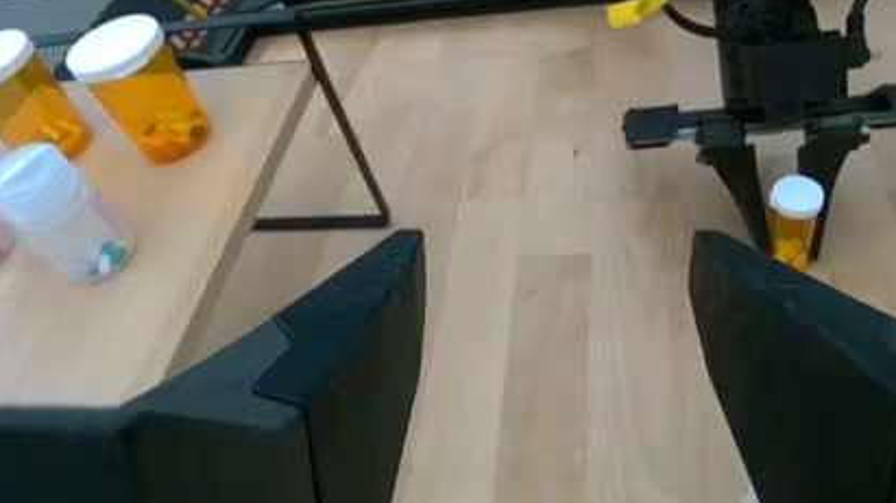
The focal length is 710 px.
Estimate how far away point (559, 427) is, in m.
0.377
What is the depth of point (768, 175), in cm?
47.7
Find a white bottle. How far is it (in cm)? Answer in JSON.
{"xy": [38, 192], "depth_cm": 28.3}
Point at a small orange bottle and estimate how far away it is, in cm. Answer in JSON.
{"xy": [120, 57], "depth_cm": 32.9}
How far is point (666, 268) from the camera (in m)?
0.435
